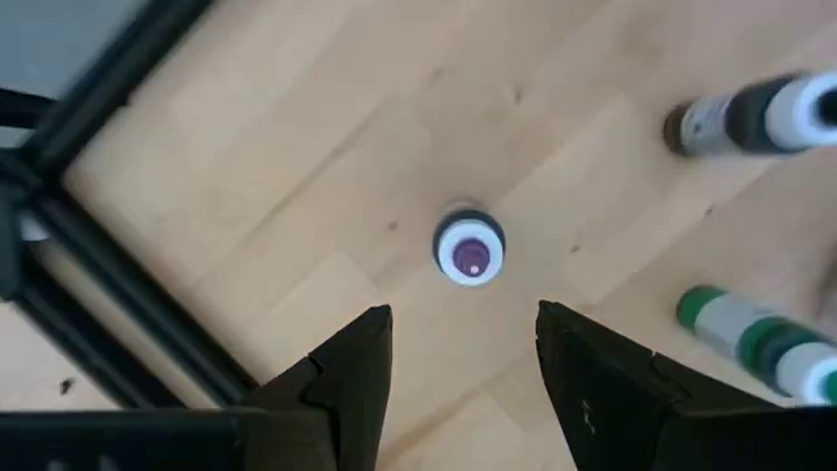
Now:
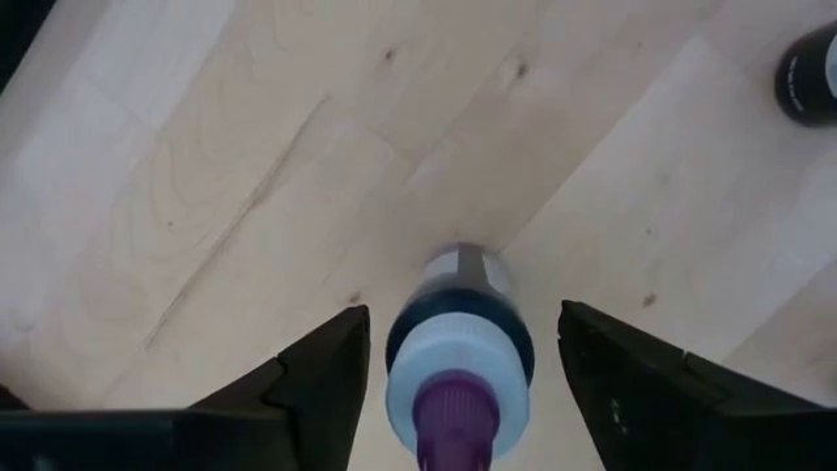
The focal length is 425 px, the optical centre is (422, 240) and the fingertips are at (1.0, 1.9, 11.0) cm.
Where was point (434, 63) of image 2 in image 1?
[464, 83]
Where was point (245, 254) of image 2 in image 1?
[324, 188]
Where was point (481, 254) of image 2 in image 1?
[478, 207]
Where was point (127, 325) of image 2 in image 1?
[231, 224]
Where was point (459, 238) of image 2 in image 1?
[465, 195]
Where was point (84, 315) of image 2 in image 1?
[201, 216]
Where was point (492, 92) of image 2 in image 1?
[497, 106]
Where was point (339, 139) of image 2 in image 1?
[396, 122]
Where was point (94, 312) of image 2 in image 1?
[209, 214]
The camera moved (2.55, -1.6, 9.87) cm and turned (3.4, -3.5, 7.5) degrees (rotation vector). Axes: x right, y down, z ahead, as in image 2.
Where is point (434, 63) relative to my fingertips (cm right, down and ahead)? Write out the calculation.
In image 1: (464, 83)
Lens distortion: small
Without the rotation = (464, 83) rotated by (-3.4, 3.5, -7.5) degrees = (470, 104)
Shift in y = 104 - 63 = 41 px
Pixels from centre = 104 - 240 = -136 px
Depth = (focal length * move down - pixels from centre * move ahead) / shift = (425 * (-1.6) - (-136) * 9.87) / 41 = (-680 - (-1342.32)) / 41 = 662.32 / 41 = 16.2 cm
Right of the camera = (x - centre x) * depth / focal length = (434 - 422) * 16.2 / 425 = 0.5 cm
Down from the camera = (y - centre y) * depth / focal length = (63 - 240) * 16.2 / 425 = -6.7 cm
From the fingertips = (right, down, depth) - fingertips = (0.5, -6.7, 16.2) - (1.0, 1.9, 11.0) = (-0.5, -8.6, 5.2) cm
Between the fingers? no
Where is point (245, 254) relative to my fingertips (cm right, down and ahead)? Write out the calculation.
In image 1: (324, 188)
Lens distortion: small
Without the rotation = (324, 188) rotated by (-3.4, 3.5, -7.5) degrees = (347, 225)
Shift in x = 347 - 245 = 102 px
Pixels from centre = 347 - 422 = -75 px
Depth = (focal length * move right - pixels from centre * move ahead) / shift = (425 * 2.55 - (-75) * 9.87) / 102 = (1083.75 - (-740.25)) / 102 = 1824 / 102 = 17.9 cm
Right of the camera = (x - centre x) * depth / focal length = (245 - 422) * 17.9 / 425 = -7.5 cm
Down from the camera = (y - centre y) * depth / focal length = (254 - 240) * 17.9 / 425 = 0.6 cm
From the fingertips = (right, down, depth) - fingertips = (-7.5, 0.6, 17.9) - (1.0, 1.9, 11.0) = (-8.5, -1.3, 6.9) cm
Between the fingers? no
